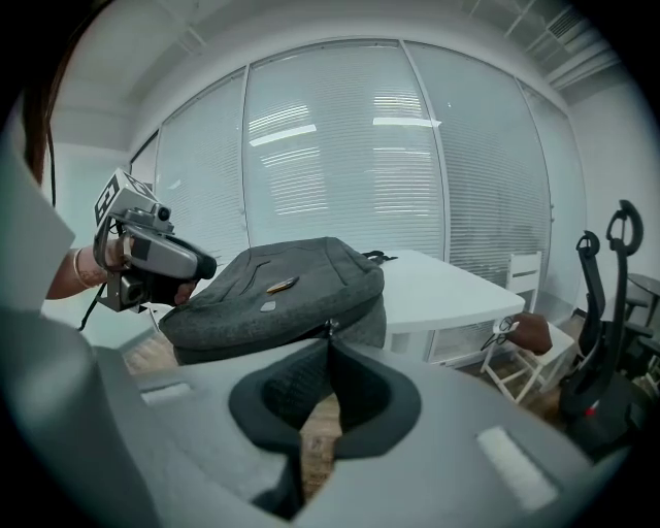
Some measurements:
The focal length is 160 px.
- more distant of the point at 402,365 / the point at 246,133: the point at 246,133
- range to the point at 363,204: 0.727 m
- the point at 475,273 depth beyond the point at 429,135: 0.111 m
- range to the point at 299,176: 0.734 m
